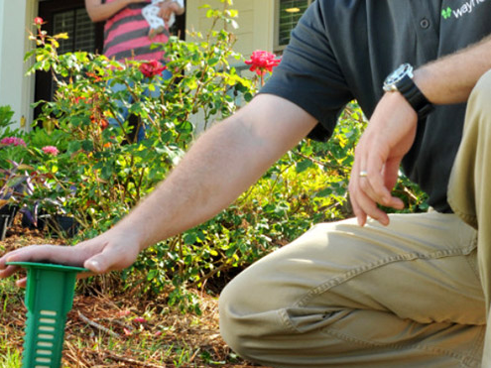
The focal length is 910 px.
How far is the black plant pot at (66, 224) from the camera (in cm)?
389.6
